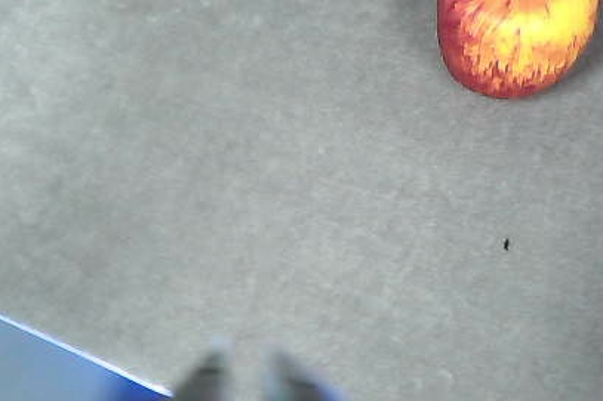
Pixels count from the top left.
How much must you move, and which ways, to put your fingers on the apple @ (517, 6)?
Answer: Move the gripper 0.114 m right, 0.060 m up and 0.183 m forward.
